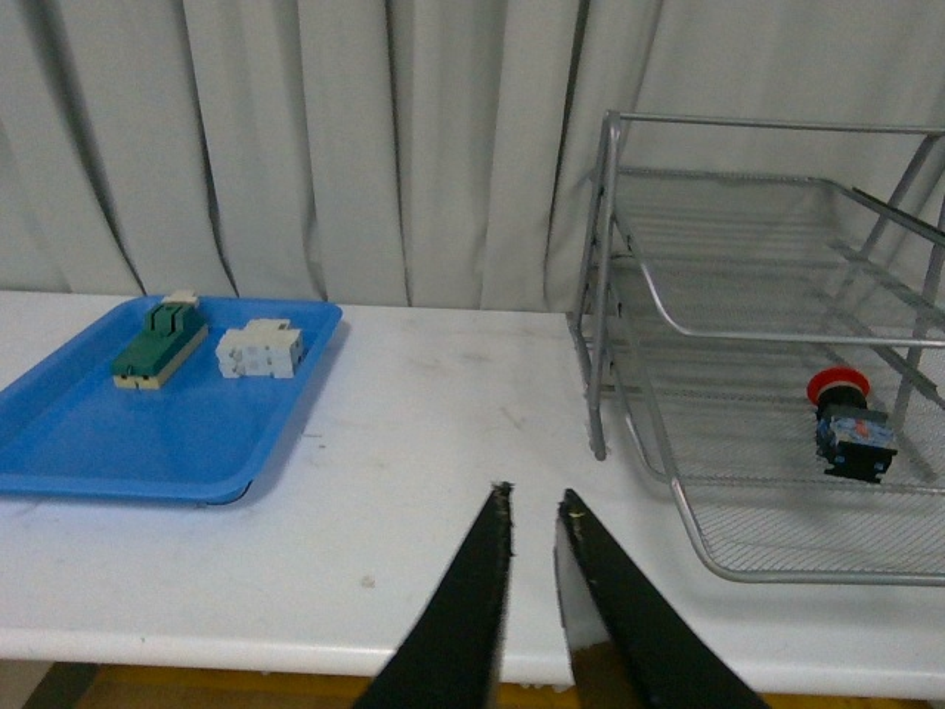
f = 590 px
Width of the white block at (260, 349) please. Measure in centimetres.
8.5 cm or so.
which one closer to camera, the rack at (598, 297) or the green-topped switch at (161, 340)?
The rack, by the look of it.
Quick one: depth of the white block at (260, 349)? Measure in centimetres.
Maybe 59.2 cm.
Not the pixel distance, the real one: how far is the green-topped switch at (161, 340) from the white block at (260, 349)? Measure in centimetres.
Around 11.1 cm, point to point.
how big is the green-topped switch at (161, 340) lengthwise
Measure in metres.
It comes to about 0.121 m.
